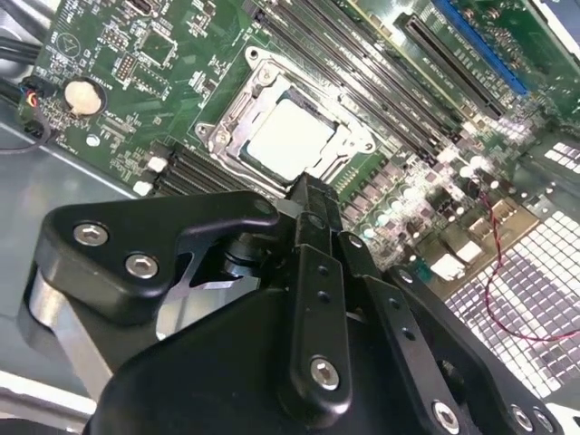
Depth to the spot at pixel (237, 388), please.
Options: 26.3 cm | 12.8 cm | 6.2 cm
6.2 cm
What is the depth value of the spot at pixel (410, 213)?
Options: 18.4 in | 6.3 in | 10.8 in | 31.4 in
10.8 in
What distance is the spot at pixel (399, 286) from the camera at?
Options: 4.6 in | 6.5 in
4.6 in
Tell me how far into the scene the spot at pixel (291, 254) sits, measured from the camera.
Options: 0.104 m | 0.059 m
0.104 m
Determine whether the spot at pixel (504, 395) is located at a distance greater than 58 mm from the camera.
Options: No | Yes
Yes
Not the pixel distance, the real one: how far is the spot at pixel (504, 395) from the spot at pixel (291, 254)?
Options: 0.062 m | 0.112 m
0.062 m
